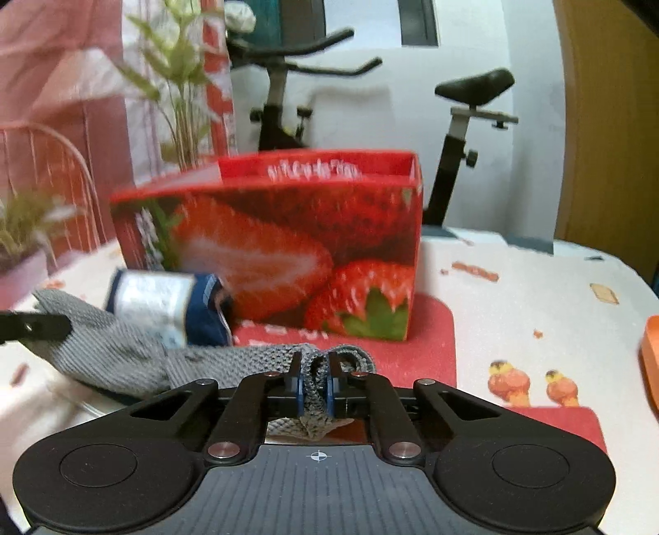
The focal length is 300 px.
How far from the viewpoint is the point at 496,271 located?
12.96 inches

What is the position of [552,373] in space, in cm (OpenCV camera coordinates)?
(18.7, 6.7, 18.1)

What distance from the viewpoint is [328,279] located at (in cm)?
22.9

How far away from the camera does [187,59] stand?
0.588 metres

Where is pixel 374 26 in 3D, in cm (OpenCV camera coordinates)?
(25.3, -109.7, 92.3)

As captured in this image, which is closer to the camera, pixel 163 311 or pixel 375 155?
pixel 163 311

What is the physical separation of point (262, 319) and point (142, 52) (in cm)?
69.5

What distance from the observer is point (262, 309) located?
265 millimetres

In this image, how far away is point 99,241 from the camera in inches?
20.62

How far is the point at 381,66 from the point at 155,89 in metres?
0.816

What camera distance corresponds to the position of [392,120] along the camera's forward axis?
1.008m

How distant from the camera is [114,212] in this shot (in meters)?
0.271

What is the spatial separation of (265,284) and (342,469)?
0.679 ft

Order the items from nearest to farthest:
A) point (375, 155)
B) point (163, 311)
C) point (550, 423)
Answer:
point (550, 423) < point (163, 311) < point (375, 155)

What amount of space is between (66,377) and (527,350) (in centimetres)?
41.6

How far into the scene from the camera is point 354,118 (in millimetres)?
1056

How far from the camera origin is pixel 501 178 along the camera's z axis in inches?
37.46

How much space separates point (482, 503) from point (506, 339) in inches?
9.16

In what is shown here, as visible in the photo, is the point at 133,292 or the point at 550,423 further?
the point at 133,292

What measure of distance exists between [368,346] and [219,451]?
0.197m

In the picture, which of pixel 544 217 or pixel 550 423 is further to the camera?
pixel 544 217

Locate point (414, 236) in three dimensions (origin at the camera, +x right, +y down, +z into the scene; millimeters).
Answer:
(66, -34, 194)

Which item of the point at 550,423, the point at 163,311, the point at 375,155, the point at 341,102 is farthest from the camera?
the point at 341,102
